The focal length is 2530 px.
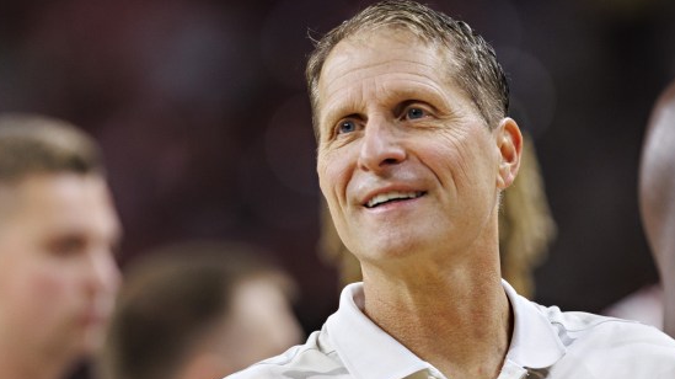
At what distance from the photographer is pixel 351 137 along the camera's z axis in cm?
461

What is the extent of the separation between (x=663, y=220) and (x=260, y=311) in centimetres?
416

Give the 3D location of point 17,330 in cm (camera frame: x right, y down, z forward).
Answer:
(-108, 47, 853)

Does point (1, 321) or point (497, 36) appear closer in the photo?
point (1, 321)

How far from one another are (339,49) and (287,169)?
11151 mm

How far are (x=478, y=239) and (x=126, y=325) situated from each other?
5.06m

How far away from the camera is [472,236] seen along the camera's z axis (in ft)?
15.2

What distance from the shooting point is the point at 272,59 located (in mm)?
16206

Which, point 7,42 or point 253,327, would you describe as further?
point 7,42

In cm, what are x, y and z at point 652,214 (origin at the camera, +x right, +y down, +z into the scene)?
(70, 6, 566)

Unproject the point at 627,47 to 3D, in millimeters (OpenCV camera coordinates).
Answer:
(1841, -901, 16043)

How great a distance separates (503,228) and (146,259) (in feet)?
26.0

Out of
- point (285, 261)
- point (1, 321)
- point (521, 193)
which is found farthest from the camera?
point (285, 261)

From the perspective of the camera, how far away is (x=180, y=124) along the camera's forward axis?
52.4 feet

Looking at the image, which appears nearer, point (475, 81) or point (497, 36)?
point (475, 81)

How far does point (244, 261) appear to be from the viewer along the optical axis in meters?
10.2

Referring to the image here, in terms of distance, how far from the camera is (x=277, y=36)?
53.4ft

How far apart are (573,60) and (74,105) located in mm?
3154

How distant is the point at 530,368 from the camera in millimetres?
4596

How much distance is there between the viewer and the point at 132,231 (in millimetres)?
15394

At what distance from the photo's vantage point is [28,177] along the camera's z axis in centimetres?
893

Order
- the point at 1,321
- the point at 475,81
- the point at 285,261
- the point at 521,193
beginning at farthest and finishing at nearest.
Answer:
the point at 285,261
the point at 1,321
the point at 521,193
the point at 475,81

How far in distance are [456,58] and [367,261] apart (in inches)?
18.0
